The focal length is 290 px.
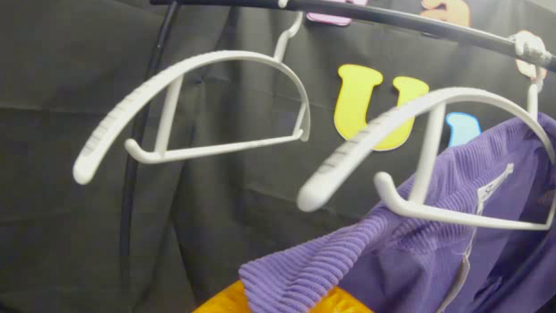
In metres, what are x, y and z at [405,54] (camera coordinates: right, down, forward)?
(0.529, -0.459, 1.018)

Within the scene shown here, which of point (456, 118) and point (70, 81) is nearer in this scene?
point (70, 81)

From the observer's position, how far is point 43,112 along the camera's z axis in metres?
0.61

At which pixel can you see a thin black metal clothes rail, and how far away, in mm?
(415, 24), 247 mm

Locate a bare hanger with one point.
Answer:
(200, 107)

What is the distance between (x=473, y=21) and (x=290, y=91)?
94.2 centimetres

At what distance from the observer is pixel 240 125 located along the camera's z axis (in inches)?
43.87

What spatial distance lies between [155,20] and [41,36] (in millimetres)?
443

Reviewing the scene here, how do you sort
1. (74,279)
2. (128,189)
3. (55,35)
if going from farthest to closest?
(74,279) > (55,35) > (128,189)

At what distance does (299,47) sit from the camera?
3.643ft

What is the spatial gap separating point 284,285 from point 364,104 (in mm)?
1047

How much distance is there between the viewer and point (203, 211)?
1155mm

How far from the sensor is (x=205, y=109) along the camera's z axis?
1133 mm

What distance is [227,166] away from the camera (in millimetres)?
1132

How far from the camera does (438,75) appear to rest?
0.98 metres

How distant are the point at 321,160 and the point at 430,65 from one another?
2.050ft

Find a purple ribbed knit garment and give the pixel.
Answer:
(501, 277)

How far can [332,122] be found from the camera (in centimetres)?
107.1

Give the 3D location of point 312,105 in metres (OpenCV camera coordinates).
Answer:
(0.135, -0.224, 1.090)
